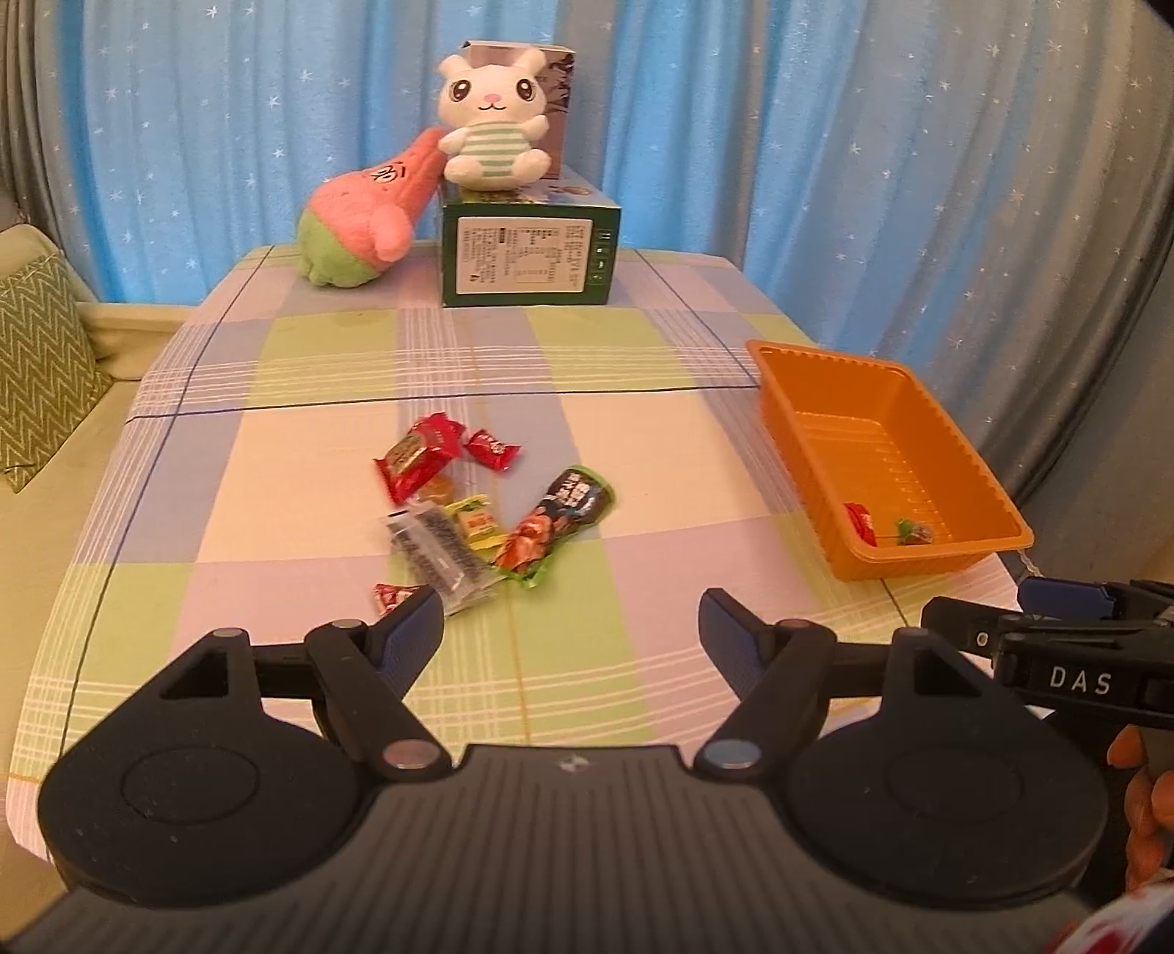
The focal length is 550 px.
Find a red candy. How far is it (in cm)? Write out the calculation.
Location: (483, 445)
Edges: (468, 440), (512, 460)
Apparent size = √((512 - 468)² + (460 - 440)²) = 48 px
True size ≈ 3.8 cm
Depth = focal length × true size / apparent size = 550 × 3.8 / 48 = 43.5 cm
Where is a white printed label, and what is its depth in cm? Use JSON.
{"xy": [527, 253], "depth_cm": 58.8}
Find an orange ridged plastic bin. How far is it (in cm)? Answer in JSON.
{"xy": [858, 432], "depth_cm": 53.2}
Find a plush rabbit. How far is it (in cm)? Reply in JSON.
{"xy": [495, 107], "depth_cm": 50.7}
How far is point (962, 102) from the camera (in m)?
0.641
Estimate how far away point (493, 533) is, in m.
0.369
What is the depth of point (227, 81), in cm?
69.5
